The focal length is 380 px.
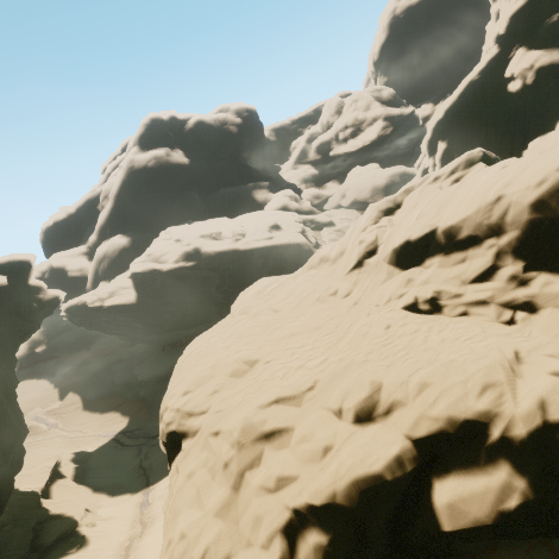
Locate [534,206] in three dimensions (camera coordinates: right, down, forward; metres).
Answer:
(8.30, -2.39, 13.45)

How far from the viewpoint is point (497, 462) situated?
9394 millimetres

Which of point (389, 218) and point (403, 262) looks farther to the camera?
point (389, 218)

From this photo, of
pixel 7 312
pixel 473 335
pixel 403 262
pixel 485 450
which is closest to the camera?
pixel 485 450

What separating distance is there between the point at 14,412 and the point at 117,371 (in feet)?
99.6

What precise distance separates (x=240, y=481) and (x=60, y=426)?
1920 inches

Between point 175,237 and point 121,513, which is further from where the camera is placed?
point 175,237

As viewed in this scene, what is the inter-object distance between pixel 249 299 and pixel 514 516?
15713 millimetres

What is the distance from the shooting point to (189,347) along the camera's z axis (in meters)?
21.2

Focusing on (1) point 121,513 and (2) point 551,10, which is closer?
(1) point 121,513

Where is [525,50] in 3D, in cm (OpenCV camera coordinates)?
(2323, -2187, 3943)

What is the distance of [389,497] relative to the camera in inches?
390

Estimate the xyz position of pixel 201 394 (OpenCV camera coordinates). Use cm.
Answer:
(-323, 469, 1517)

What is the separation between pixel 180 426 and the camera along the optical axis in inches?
566

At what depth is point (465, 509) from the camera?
917 centimetres

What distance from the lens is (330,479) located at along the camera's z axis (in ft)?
34.3

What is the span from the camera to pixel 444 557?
10.7 m

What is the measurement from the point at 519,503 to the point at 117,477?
36568 mm

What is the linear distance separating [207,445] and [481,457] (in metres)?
8.31

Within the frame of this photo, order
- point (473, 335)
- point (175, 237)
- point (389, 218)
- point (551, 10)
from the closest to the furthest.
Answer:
point (473, 335)
point (389, 218)
point (551, 10)
point (175, 237)

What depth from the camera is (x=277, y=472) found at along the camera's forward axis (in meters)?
11.2

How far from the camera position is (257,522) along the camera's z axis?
10462 millimetres

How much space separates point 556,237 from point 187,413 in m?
14.2
